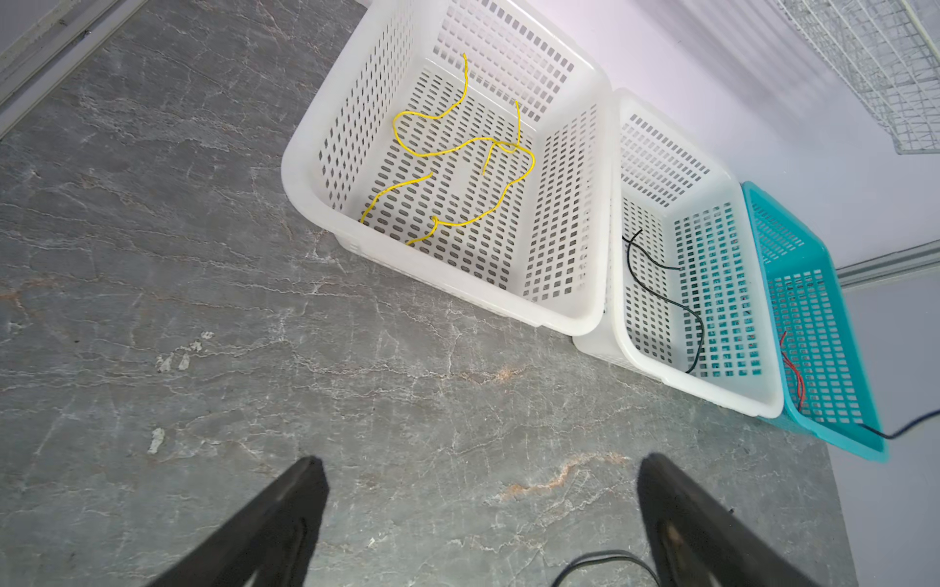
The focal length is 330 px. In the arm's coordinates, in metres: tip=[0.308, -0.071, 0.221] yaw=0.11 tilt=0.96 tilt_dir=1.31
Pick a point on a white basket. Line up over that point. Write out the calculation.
White basket: pixel (524, 263)
Going straight down, the gripper lands at: (353, 454)
Error right in the picture ≈ 0.160 m
Error up in the picture ≈ 0.185 m
Picture right, in the arm's axes = (cos(yaw), sin(yaw)) = (cos(0.11), sin(0.11)) = (0.994, 0.110)
Picture up, in the arm's axes = (-sin(yaw), cos(yaw)) = (-0.110, 0.994)
Move = error right · picture right + error up · picture up = 0.160 · (0.994, 0.110) + 0.185 · (-0.110, 0.994) = (0.139, 0.201) m
Goal = tip + move = (0.308, -0.071) + (0.139, 0.201) = (0.447, 0.130) m
Length of the move = √(0.139² + 0.201²) = 0.244 m
Lined up to begin with (within 0.02 m)? 0.244 ≥ 0.02, so no
